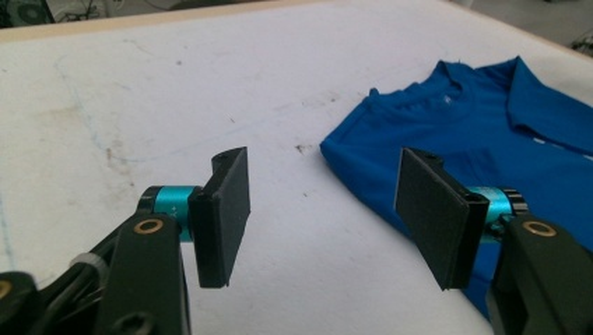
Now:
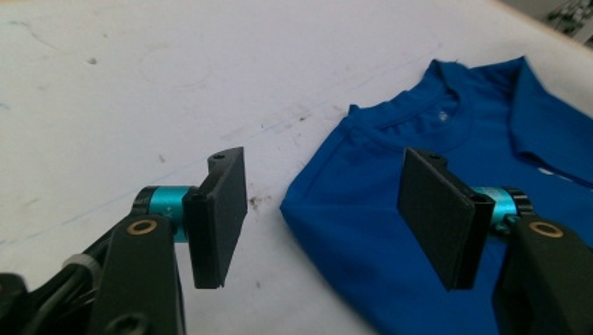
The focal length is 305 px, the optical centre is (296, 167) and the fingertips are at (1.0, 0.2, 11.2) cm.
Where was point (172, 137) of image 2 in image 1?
[238, 108]
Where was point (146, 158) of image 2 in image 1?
[221, 119]
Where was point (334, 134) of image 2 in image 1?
[358, 108]
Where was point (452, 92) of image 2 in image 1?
[456, 84]
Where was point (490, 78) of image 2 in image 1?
[490, 75]
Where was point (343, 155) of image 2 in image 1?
[366, 121]
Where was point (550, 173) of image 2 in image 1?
[543, 142]
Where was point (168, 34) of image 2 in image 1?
[230, 46]
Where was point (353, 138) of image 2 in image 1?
[373, 110]
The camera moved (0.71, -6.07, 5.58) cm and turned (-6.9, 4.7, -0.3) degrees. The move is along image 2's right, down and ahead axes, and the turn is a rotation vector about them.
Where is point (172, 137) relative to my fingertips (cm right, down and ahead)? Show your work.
Same point in image 1: (238, 108)
Lens distortion: small
Corrected for the turn = (238, 108) rotated by (6.9, -4.7, 0.3) degrees = (210, 67)
Shift in y = 67 - 137 = -70 px
Pixels from centre = 67 - 167 = -100 px
Depth = (focal length * move down - pixels from centre * move ahead) / shift = (305 * (-6.07) - (-100) * 5.58) / (-70) = (-1851.35 - (-558)) / (-70) = -1293.35 / (-70) = 18.5 cm
Right of the camera = (x - centre x) * depth / focal length = (172 - 296) * 18.5 / 305 = -7.5 cm
Down from the camera = (y - centre y) * depth / focal length = (137 - 167) * 18.5 / 305 = -1.8 cm
Offset = (right, down, depth) - fingertips = (-7.5, -1.8, 18.5) - (1.0, 0.2, 11.2) = (-8.5, -2.0, 7.3) cm
Would closing now pinch that exact spot? no
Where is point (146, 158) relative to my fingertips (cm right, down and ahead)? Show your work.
Same point in image 1: (221, 119)
Lens distortion: small
Corrected for the turn = (221, 119) rotated by (6.9, -4.7, 0.3) degrees = (192, 78)
Shift in y = 78 - 158 = -80 px
Pixels from centre = 78 - 167 = -89 px
Depth = (focal length * move down - pixels from centre * move ahead) / shift = (305 * (-6.07) - (-89) * 5.58) / (-80) = (-1851.35 - (-496.62)) / (-80) = -1354.73 / (-80) = 16.9 cm
Right of the camera = (x - centre x) * depth / focal length = (146 - 296) * 16.9 / 305 = -8.3 cm
Down from the camera = (y - centre y) * depth / focal length = (158 - 167) * 16.9 / 305 = -0.5 cm
Offset = (right, down, depth) - fingertips = (-8.3, -0.5, 16.9) - (1.0, 0.2, 11.2) = (-9.3, -0.7, 5.7) cm
Would closing now pinch that exact spot? no
